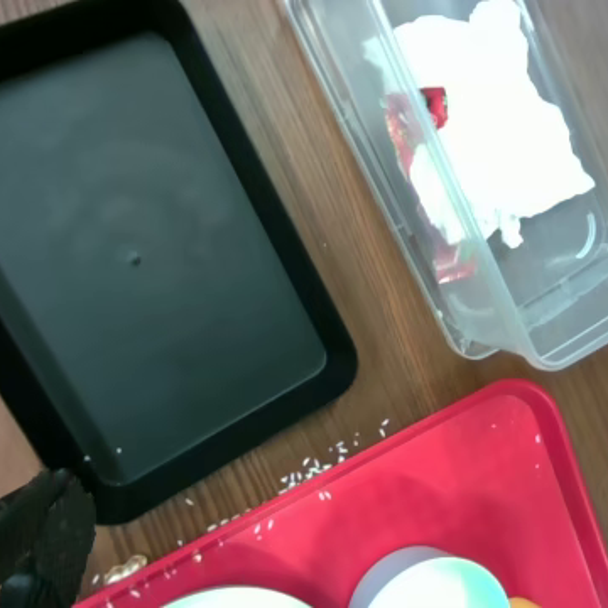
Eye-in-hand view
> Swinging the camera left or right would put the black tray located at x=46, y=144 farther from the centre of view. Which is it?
right
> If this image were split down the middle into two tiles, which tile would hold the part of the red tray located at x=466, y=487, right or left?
right
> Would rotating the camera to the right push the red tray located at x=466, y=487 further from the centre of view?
no
